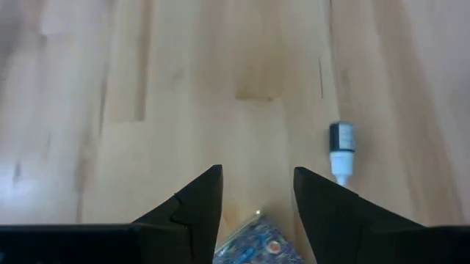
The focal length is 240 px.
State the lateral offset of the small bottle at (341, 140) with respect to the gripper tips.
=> Right 7.1 centimeters.
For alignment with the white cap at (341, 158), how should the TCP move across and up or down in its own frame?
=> Right 7.0 centimeters; down 2.4 centimeters.
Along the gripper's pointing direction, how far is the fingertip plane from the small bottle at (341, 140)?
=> 7.5 centimeters.
